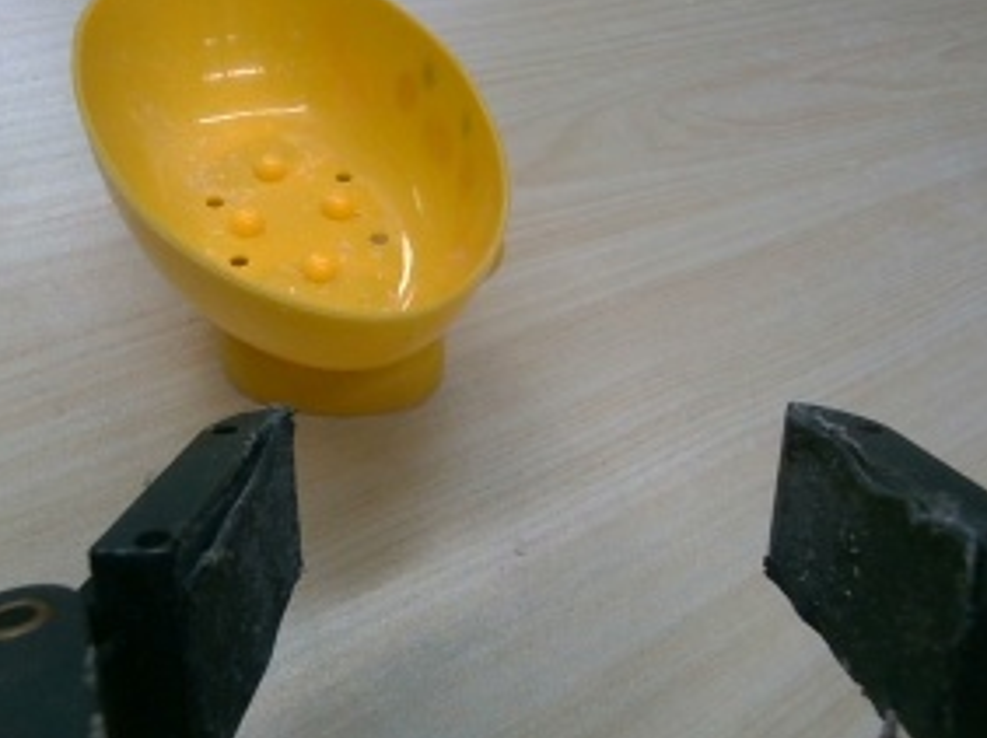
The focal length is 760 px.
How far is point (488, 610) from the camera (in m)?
0.149
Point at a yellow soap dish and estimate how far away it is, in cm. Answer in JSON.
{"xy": [295, 173], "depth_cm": 18.2}
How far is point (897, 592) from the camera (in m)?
0.076
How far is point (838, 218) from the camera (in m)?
0.255
